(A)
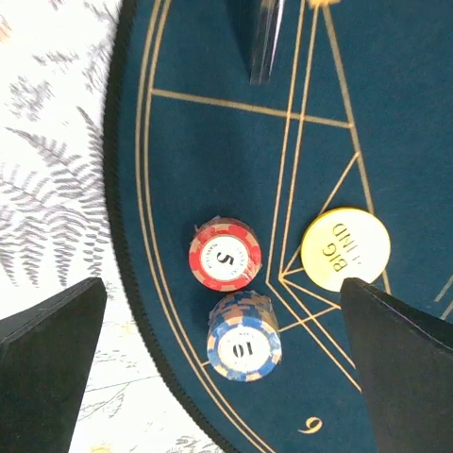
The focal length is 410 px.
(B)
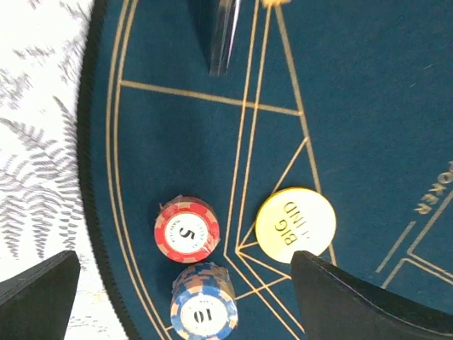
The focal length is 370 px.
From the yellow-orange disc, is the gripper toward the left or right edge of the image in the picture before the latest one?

left

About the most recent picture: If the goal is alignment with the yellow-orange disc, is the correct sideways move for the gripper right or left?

right

